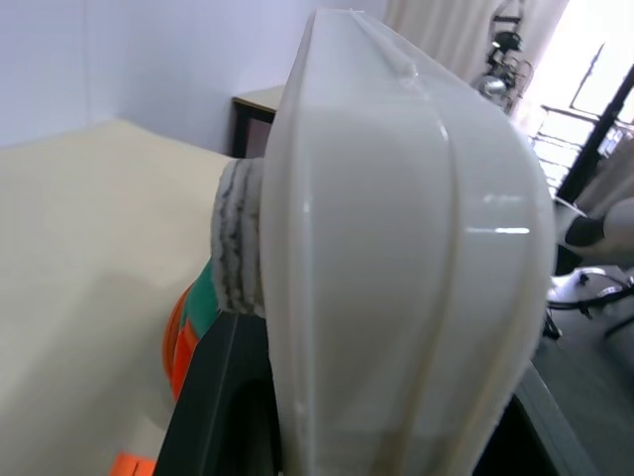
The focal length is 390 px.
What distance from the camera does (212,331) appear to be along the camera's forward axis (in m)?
0.07

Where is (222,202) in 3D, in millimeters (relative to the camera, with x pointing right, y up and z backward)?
(-15, 6, -63)

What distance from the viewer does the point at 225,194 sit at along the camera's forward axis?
64 mm

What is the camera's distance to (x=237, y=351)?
65 mm

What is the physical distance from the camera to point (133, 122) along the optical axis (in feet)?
2.67

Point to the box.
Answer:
(397, 259)

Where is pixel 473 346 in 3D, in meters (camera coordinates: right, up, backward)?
(0.024, -0.017, -0.060)

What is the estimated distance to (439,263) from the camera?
58 millimetres

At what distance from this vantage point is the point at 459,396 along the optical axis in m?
0.06

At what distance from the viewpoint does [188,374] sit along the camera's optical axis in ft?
0.21

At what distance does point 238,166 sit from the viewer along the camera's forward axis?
0.07m
